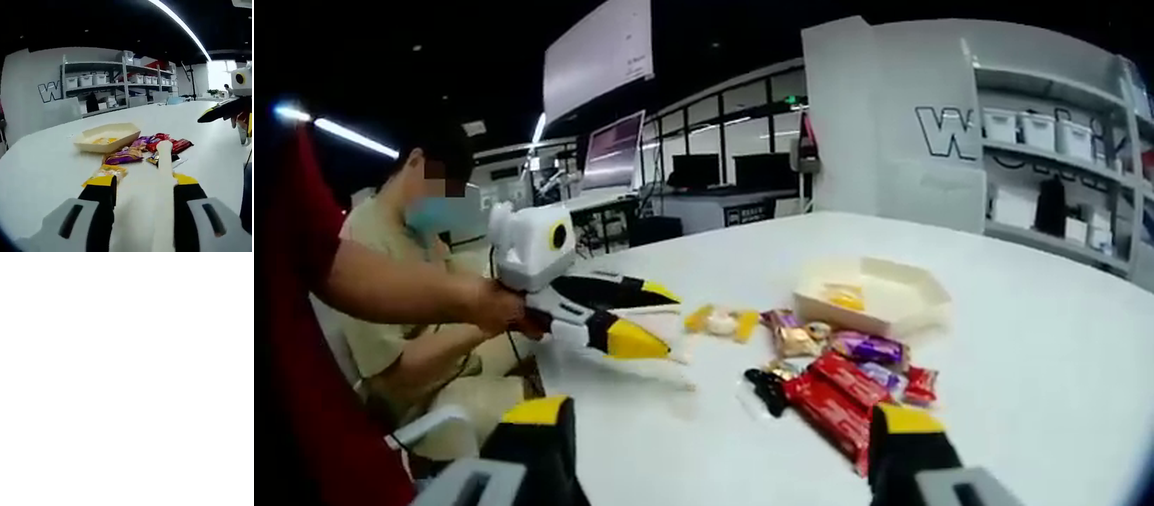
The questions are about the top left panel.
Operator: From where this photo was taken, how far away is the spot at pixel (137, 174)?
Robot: It's 18.0 centimeters away.
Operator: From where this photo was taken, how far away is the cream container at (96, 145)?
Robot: It's 25.2 centimeters away.
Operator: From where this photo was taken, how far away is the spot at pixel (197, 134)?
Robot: It's 29.3 centimeters away.
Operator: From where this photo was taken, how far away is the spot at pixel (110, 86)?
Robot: It's 250.8 centimeters away.
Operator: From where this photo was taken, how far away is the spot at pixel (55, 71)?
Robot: It's 205.1 centimeters away.
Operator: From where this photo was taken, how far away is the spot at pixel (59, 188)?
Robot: It's 15.3 centimeters away.
